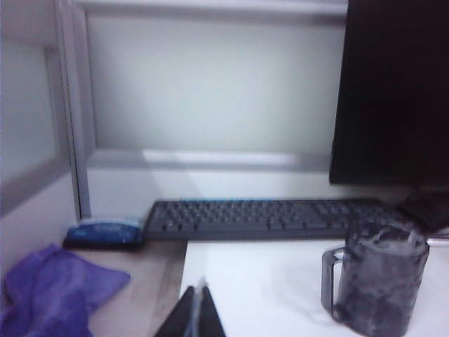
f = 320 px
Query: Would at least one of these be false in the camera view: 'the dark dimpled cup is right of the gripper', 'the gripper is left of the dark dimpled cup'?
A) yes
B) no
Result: B)
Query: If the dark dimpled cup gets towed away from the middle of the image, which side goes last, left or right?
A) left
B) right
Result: A)
